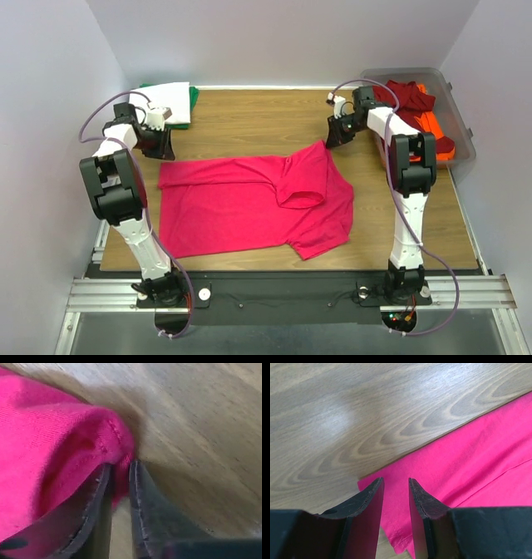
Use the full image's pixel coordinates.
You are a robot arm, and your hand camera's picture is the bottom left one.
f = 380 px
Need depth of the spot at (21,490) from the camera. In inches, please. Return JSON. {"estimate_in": 6.3}
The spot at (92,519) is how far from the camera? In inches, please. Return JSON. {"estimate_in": 3.6}
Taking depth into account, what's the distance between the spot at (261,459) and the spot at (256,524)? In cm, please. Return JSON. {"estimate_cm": 2.6}
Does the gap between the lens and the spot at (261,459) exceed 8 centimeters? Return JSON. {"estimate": true}
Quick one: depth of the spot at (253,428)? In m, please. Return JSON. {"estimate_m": 0.132}
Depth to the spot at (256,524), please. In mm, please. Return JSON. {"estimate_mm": 143}
